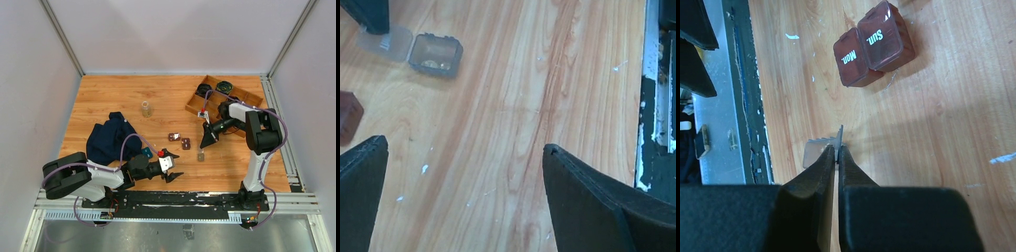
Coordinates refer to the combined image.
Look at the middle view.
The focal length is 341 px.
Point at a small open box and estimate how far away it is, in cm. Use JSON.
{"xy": [435, 55], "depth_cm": 27.0}
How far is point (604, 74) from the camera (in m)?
0.262
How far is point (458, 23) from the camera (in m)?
0.308
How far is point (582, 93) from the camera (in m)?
0.256
